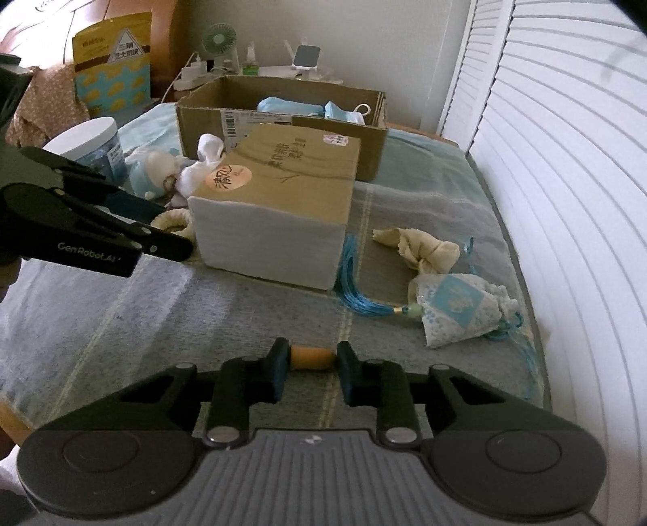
For this photo, is the blue tassel at pixel 358,303 or the surface at 146,79 closer to the camera? the blue tassel at pixel 358,303
The blue-and-white sachet at pixel 457,313 from the white lid at pixel 94,139, distance? Don't use digits. thirty-four centimetres
depth of the blue-and-white sachet at pixel 457,313
Don't use digits. seventeen centimetres
Depth to the small foam-like cylinder at pixel 311,357, please. Don't use digits. fifteen centimetres
Distance of the white lid at pixel 94,139 from the lens? Don't use digits. twenty-one centimetres
Need the farther of the beige knotted cloth at pixel 420,249 and the surface at 107,69 from the camera. the surface at 107,69
Say how far the blue tassel at pixel 358,303 is from the beige knotted cloth at pixel 420,249. Don't use digits. six centimetres
What distance is there between the small foam-like cylinder at pixel 311,357 and the surface at 146,79? Don't use digits. ninety-nine centimetres
